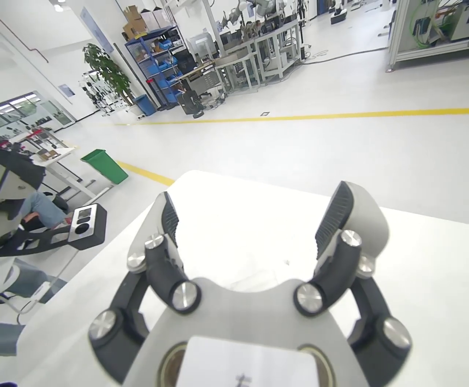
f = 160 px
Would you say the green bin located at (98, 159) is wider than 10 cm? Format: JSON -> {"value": true}
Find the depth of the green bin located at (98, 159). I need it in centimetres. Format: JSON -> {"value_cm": 210.8}
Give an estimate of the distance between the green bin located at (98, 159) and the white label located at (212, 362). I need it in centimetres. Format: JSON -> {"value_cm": 284.5}
